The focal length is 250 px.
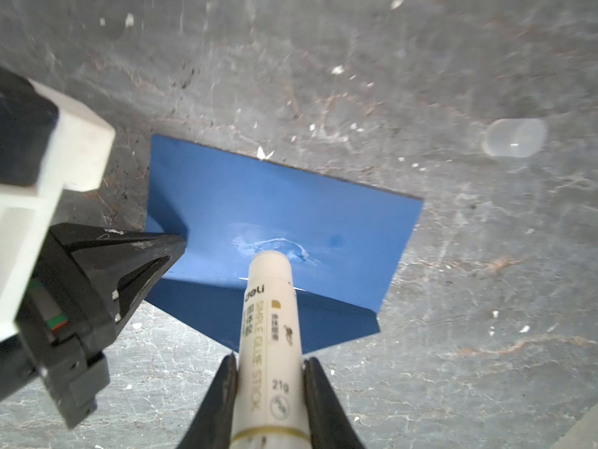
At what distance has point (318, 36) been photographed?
6.75 inches

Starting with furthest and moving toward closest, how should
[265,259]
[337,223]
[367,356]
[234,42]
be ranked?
1. [367,356]
2. [337,223]
3. [234,42]
4. [265,259]

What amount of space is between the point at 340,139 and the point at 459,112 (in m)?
0.094

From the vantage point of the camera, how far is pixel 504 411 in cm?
34.4

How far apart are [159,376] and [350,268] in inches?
8.32

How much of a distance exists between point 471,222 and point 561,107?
102mm

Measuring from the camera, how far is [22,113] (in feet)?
0.224

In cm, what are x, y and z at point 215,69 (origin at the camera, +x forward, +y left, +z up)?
(16.5, 5.8, 9.8)

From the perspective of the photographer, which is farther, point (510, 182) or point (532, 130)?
point (510, 182)

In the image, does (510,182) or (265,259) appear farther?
(510,182)

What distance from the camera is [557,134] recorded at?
0.230 m

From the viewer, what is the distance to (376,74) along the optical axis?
0.187 m

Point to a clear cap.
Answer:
[514, 137]

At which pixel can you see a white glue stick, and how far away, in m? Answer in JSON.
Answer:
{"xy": [268, 311], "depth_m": 0.101}

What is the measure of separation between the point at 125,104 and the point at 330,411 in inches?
7.87

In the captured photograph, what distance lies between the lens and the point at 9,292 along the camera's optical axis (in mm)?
87

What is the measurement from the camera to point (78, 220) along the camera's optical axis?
176 millimetres

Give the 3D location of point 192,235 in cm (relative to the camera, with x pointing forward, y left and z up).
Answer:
(19.6, 8.8, -0.8)

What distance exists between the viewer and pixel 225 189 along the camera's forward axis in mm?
191
